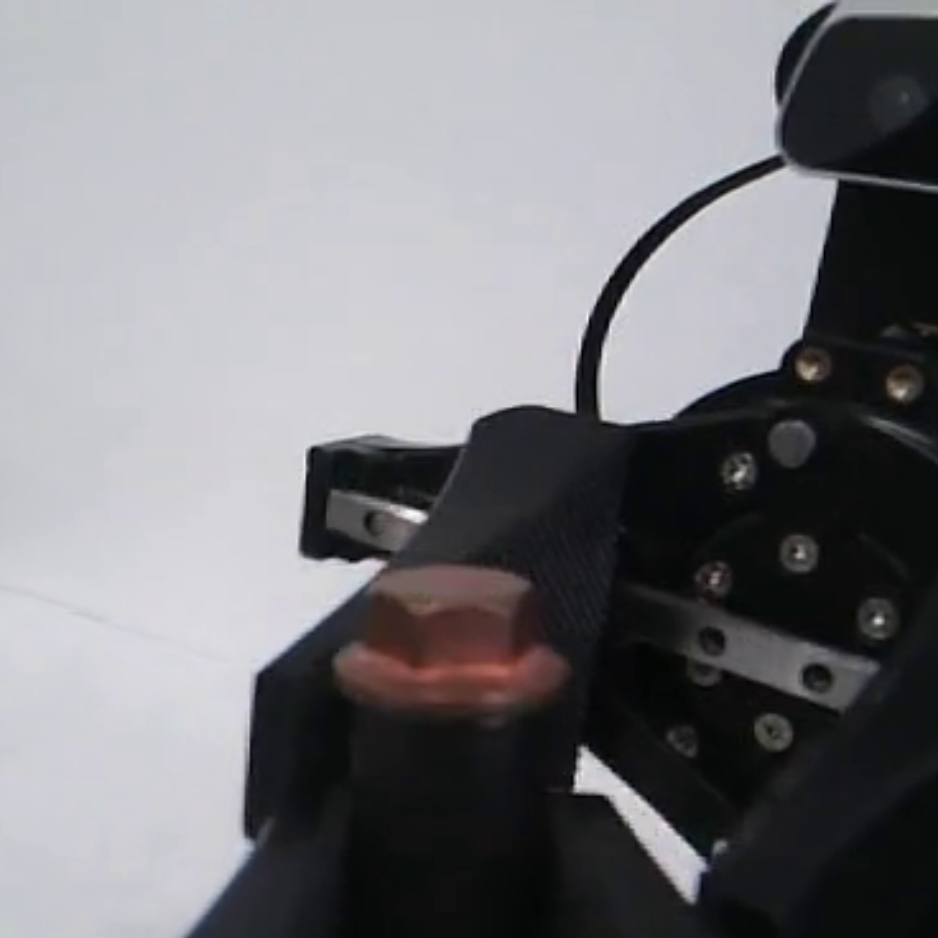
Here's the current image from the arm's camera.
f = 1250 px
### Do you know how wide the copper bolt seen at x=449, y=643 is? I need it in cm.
1.6

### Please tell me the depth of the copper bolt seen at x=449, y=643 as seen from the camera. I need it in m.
0.103

